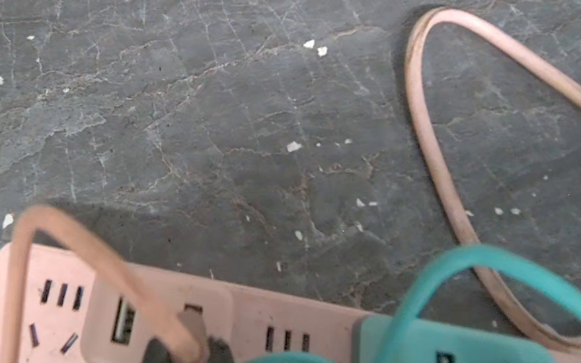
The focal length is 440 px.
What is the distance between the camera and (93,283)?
0.522 ft

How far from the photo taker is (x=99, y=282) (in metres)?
0.158

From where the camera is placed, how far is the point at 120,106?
8.17 inches

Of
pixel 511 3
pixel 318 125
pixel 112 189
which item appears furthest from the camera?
pixel 511 3

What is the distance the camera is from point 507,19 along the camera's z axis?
0.256 metres

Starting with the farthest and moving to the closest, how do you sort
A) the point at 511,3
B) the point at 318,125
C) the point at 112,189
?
the point at 511,3
the point at 318,125
the point at 112,189

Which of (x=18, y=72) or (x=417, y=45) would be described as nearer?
(x=18, y=72)

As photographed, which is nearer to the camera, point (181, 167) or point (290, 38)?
point (181, 167)

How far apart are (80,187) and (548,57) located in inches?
9.58

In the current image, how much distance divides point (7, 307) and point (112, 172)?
6.9 cm

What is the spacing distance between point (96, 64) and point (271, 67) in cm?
9.1

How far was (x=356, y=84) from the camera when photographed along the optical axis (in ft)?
0.760

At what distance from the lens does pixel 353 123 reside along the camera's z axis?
227mm

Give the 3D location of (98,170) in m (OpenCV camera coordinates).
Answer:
(-0.091, -0.004, 0.199)

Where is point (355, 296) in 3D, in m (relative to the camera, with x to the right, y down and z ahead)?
(0.025, 0.044, 0.209)

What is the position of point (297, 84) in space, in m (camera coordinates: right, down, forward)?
(0.002, -0.047, 0.227)

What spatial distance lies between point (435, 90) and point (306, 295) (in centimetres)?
11.4

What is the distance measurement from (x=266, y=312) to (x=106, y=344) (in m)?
0.056

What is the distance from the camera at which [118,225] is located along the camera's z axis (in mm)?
195

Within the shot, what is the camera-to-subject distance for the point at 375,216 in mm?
218

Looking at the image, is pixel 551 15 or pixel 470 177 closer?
pixel 470 177

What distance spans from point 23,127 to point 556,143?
0.841 ft

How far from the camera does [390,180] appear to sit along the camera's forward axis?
0.732 ft
